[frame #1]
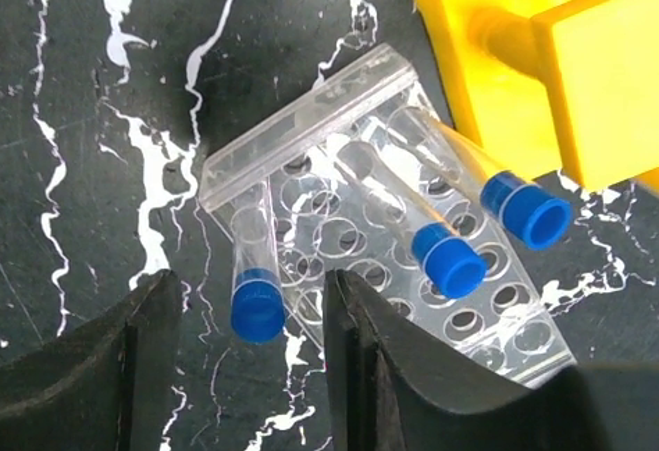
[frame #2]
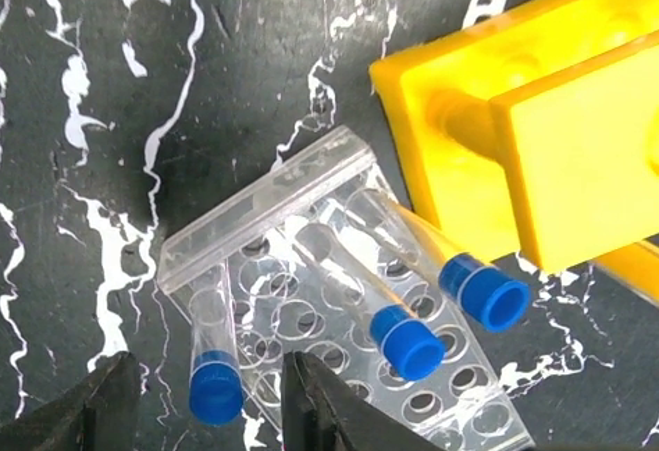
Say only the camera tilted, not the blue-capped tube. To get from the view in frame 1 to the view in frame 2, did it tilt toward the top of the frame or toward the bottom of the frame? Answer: Toward the top of the frame.
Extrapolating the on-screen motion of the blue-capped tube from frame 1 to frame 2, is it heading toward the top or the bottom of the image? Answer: The bottom.
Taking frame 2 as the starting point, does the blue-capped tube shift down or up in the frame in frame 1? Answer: Up.
